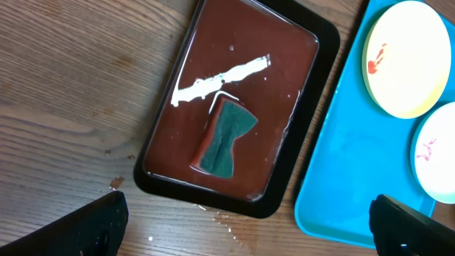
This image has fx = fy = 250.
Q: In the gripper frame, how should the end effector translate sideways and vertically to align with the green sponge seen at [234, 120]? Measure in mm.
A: 20 mm to the left / 75 mm down.
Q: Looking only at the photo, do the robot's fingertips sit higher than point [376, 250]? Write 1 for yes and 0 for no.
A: 1.
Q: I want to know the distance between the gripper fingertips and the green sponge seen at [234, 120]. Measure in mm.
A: About 231 mm.
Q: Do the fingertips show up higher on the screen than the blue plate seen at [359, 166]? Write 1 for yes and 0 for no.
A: 0.
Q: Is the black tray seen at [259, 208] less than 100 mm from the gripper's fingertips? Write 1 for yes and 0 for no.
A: 0
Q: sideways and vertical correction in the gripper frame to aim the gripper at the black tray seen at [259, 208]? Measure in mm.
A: 14 mm to the right / 195 mm down.
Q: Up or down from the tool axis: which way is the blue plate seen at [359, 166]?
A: Down.
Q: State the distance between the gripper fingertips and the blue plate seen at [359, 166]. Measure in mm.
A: About 377 mm.
